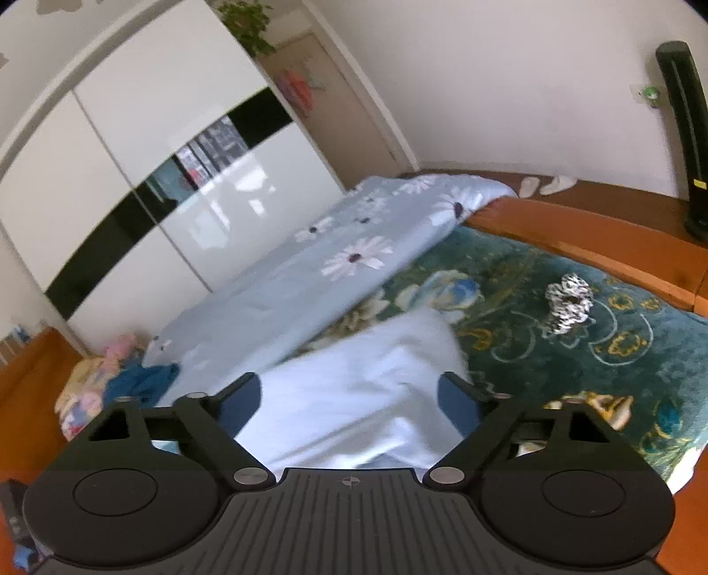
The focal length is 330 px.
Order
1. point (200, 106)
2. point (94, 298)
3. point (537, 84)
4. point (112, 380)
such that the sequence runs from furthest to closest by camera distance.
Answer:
point (94, 298), point (200, 106), point (537, 84), point (112, 380)

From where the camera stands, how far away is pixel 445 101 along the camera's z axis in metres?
2.070

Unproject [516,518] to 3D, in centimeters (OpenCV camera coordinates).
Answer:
(2.7, 3.6, 4.1)

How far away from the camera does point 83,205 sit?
1.518m

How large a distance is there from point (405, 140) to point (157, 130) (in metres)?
2.431

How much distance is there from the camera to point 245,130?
1.677m

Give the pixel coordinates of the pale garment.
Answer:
[354, 381]

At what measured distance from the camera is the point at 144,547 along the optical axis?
3.2 centimetres

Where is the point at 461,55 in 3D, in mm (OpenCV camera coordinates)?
(682, -1527, 1535)

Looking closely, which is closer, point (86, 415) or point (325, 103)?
point (86, 415)

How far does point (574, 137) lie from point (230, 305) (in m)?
1.838

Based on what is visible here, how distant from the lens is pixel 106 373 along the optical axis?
1.249m

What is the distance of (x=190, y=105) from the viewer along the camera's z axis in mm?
1523

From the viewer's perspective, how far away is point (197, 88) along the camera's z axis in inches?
58.74

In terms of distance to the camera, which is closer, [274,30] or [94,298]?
[94,298]

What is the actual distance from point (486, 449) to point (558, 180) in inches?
77.63

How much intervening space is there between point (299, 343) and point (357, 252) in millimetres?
275

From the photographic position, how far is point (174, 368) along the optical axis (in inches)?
39.71
